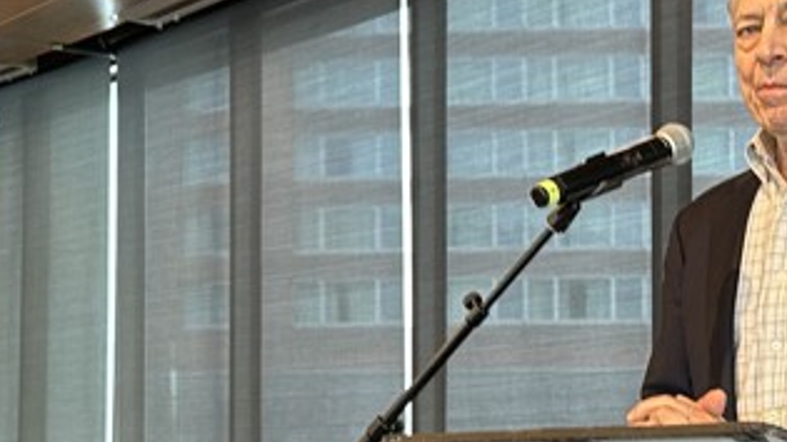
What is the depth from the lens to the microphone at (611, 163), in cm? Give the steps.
Opposite edges: (532, 203), (692, 135)
True span across the view ~ 19.6 cm
Span in pixels = sqrt((692 - 532)**2 + (203 - 135)**2) = 174 px
Focal length ~ 1700 px
Depth = focal length * true span / span in pixels = 1700 * 19.6 / 174 = 191.5 cm
